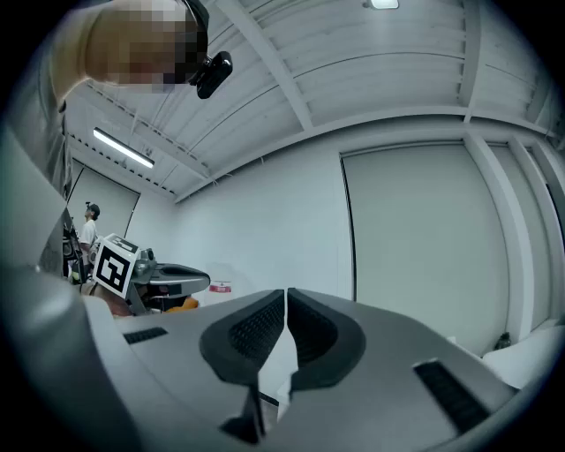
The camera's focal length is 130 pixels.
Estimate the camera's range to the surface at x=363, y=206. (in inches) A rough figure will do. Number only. 40
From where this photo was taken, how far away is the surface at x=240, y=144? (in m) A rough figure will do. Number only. 1.54
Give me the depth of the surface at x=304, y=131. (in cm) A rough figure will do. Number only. 118
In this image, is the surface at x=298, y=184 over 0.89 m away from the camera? yes
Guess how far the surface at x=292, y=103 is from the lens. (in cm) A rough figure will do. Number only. 94
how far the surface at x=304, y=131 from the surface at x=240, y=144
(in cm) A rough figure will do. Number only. 86
